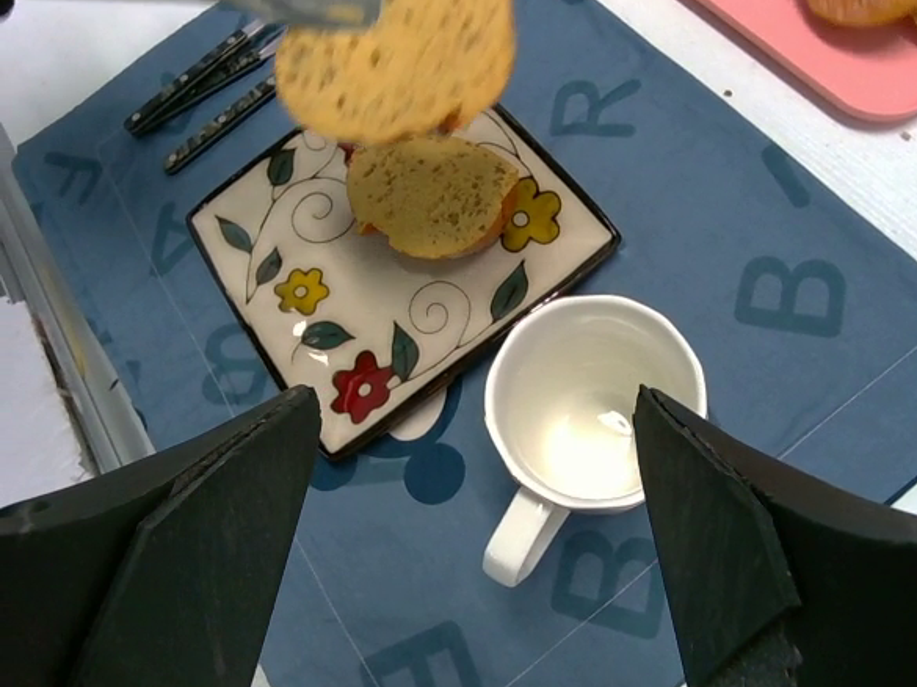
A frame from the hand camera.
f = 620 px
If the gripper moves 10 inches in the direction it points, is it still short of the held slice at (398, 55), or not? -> No.
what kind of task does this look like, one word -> Stacking
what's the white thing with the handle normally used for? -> drinking hot drinks
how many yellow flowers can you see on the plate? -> two yellow flowers
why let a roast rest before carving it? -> so it keeps its juices
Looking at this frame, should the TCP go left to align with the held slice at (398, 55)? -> Yes.
